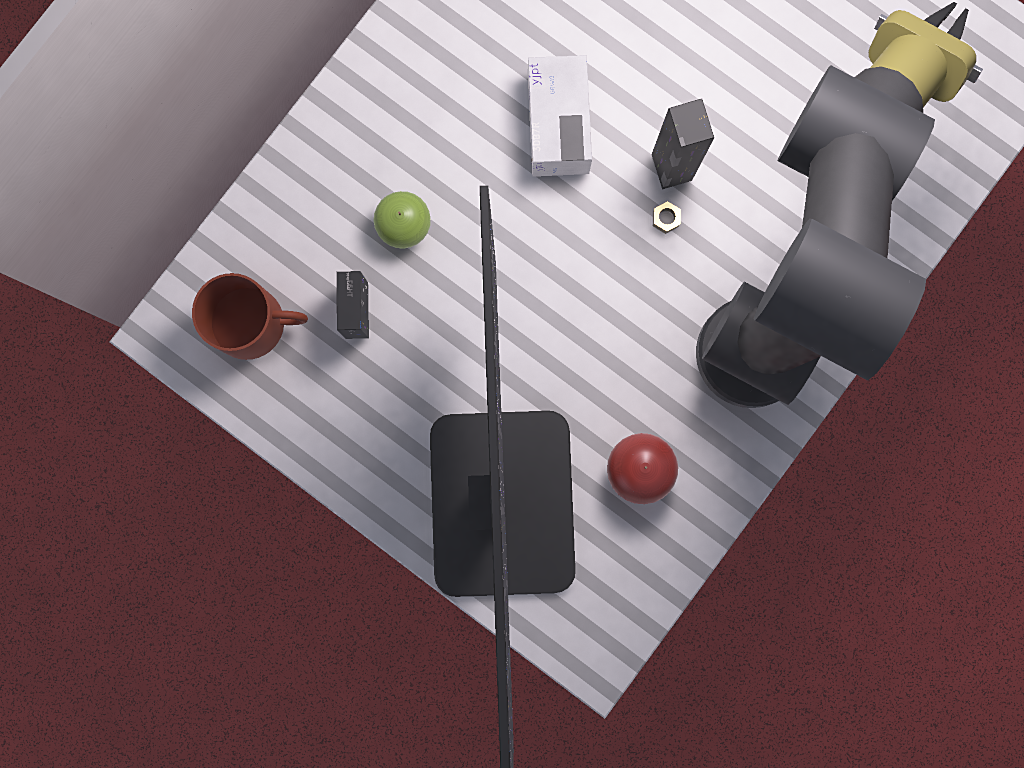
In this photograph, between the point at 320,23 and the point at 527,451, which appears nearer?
the point at 527,451

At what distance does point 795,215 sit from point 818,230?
547 millimetres

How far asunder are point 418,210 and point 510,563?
437 mm

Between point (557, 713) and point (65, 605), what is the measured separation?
0.93 meters

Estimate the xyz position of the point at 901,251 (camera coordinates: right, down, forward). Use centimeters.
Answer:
(48.0, -16.3, 171.1)

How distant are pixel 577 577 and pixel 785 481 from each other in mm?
997

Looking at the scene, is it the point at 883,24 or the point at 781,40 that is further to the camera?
the point at 781,40

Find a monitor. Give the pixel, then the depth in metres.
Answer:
(525, 495), 1.677 metres

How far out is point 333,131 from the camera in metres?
1.73

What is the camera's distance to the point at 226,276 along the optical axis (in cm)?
161.9

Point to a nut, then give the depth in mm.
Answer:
(666,208), 1704 mm

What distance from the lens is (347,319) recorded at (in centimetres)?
162.2

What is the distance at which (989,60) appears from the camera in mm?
1732

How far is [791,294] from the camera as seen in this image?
116.9 centimetres

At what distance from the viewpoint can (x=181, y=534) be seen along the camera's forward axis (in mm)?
2574

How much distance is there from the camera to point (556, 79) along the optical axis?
1660 mm

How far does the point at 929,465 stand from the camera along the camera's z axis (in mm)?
2578

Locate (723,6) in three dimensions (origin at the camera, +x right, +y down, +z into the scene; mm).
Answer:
(265, -473, 1741)

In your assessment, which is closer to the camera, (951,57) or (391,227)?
(951,57)
